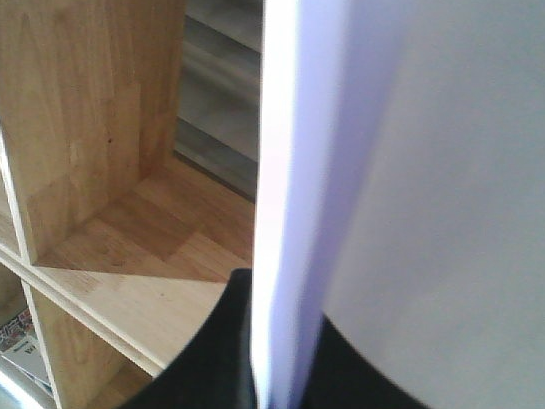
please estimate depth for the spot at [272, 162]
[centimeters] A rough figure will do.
~6 centimeters
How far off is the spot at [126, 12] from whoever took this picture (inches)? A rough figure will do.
~22 inches
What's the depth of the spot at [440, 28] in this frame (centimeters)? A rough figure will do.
~23 centimeters
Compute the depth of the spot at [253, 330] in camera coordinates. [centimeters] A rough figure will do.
~9 centimeters
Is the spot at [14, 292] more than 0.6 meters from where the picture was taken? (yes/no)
yes
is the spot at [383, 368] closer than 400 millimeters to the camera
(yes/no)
yes
